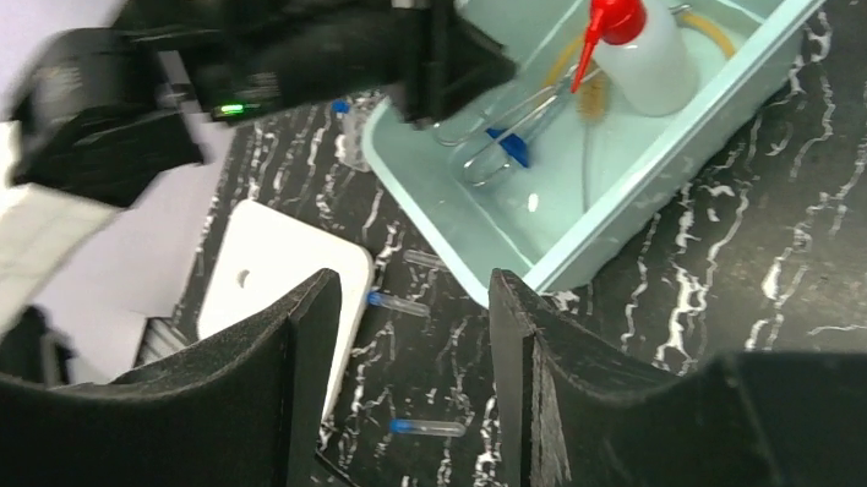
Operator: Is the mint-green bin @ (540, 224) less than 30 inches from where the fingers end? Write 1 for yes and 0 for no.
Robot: 1
